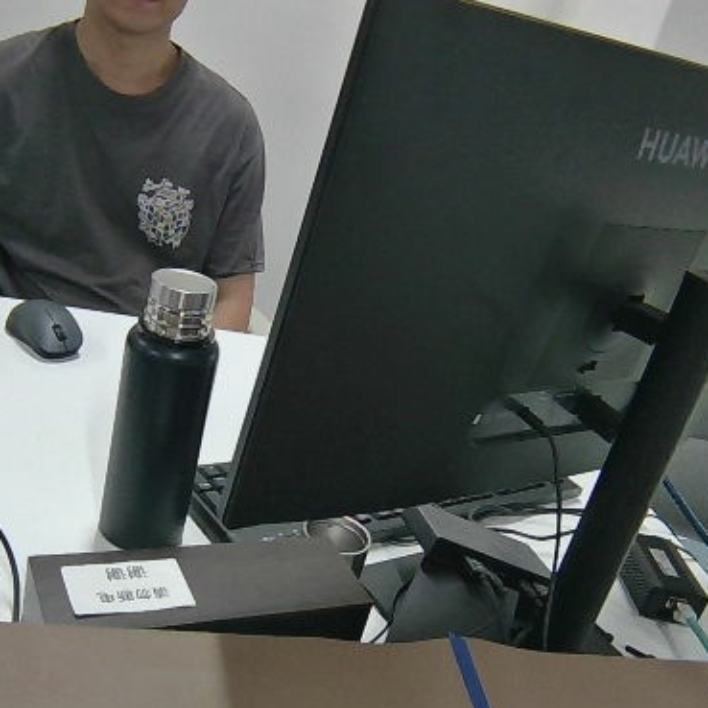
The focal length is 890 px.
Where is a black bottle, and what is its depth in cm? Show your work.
Location: (171, 359)
Edges: (118, 402), (205, 419)
Size in pixels = √((205 - 118)² + (419 - 402)²) = 89 px
Physical size ≈ 6.6 cm
Distance from the camera = focal length · physical size / size in pixels = 890 · 6.6 / 89 = 66.0 cm
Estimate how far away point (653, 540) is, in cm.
87.4
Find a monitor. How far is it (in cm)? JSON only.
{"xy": [528, 177], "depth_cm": 49.7}
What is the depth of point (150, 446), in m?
0.673
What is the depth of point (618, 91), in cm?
50.0
